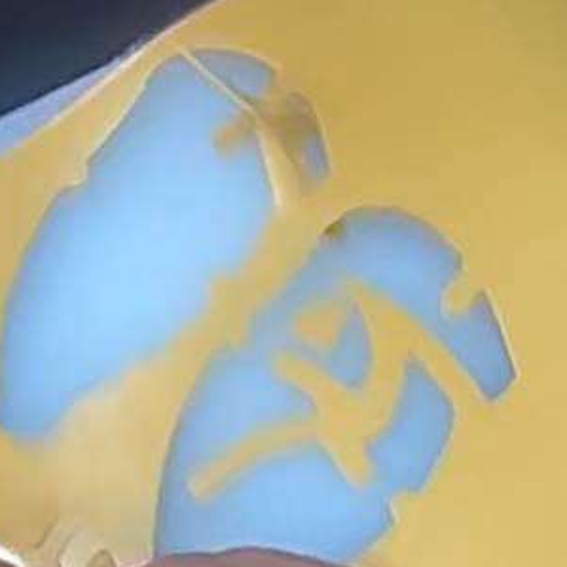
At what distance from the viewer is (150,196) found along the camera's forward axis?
24.95 inches

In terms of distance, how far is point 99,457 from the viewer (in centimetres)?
58.2

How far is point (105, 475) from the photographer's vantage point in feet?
1.901

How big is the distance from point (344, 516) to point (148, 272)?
0.146 m

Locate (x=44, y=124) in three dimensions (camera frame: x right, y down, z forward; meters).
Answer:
(-0.127, -0.084, 0.666)

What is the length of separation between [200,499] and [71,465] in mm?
61

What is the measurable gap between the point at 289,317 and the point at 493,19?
0.213 metres

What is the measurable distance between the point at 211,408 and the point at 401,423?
0.086 meters

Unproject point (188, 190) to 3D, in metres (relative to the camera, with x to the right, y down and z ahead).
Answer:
(-0.047, -0.046, 0.632)

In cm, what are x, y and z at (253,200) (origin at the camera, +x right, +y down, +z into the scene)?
(-1.5, -4.1, 62.4)

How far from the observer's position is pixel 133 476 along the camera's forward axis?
57.9 centimetres

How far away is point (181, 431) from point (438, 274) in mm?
142

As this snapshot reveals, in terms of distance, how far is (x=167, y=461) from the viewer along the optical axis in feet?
1.906

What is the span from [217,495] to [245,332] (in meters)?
0.077

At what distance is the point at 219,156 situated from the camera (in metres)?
0.636

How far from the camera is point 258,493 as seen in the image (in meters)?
0.574

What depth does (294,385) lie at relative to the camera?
1.953 feet

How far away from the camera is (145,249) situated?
24.44 inches
